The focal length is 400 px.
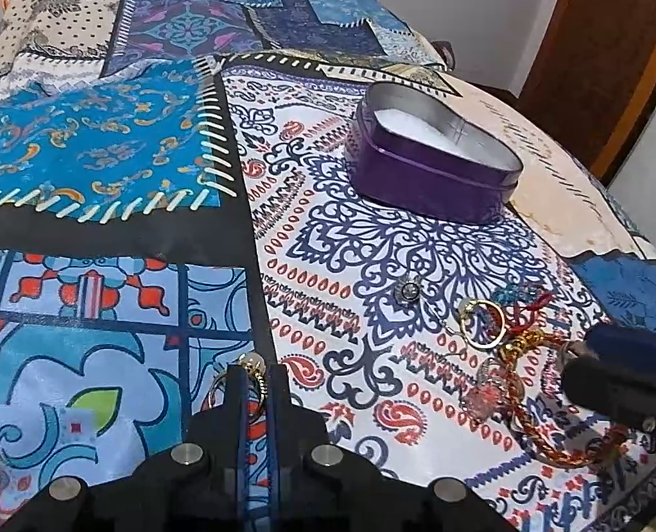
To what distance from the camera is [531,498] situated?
0.325 ft

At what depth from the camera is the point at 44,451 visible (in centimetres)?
8.0

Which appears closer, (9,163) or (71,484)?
(71,484)

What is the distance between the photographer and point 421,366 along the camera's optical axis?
0.131 meters

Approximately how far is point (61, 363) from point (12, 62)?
1.523 ft

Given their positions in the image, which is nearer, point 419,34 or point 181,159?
point 181,159

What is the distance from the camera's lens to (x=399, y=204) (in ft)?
0.605

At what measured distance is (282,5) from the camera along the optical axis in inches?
23.65

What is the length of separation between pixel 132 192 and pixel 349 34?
566 millimetres

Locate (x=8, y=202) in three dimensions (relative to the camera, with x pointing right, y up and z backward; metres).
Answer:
(-0.134, 0.029, -0.126)

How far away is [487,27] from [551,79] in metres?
0.424

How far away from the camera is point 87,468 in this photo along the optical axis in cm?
8.4

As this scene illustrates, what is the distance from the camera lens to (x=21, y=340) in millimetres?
93

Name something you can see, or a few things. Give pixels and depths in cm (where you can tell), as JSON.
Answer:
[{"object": "patchwork bedspread", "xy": [66, 174], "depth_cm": 15.5}, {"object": "small gold ring", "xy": [252, 363]}]

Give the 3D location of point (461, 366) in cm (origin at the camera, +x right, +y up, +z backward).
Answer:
(4.9, -3.5, -13.4)

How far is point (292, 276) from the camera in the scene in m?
0.156

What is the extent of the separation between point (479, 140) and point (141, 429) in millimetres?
227
